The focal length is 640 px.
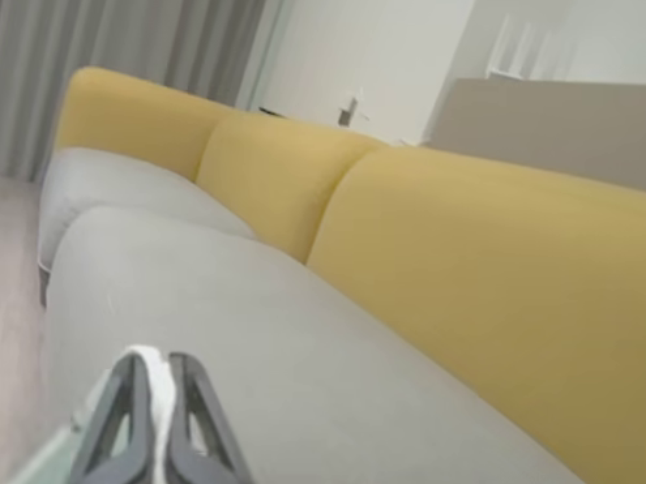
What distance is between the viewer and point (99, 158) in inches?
85.32

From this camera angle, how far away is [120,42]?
3305mm

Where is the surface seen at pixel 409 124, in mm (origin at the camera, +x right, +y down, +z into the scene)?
(232, -333, 2020)

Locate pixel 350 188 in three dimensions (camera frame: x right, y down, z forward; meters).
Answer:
(0.056, -0.123, 1.590)

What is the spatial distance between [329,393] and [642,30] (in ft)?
4.739

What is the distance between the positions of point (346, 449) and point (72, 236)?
85.9cm

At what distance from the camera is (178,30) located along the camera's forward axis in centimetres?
342.0

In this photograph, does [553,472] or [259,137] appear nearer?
[553,472]

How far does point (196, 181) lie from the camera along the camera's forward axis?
2.658 metres

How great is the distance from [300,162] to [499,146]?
48.1 centimetres

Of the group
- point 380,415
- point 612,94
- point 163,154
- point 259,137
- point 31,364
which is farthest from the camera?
point 163,154

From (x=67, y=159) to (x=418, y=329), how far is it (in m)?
1.440

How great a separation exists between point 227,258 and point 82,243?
10.75 inches

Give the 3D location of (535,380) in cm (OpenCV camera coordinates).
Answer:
(28.1, 19.0, 94.4)

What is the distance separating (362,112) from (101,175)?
2.975ft

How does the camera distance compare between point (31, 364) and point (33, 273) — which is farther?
point (33, 273)

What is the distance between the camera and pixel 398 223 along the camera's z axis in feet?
4.492

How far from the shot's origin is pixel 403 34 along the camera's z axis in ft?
7.164

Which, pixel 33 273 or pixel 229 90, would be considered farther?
pixel 229 90

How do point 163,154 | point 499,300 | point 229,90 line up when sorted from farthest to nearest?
point 229,90
point 163,154
point 499,300

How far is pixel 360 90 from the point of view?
2.351 meters

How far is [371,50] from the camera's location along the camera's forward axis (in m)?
2.364

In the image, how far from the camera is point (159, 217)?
1389mm
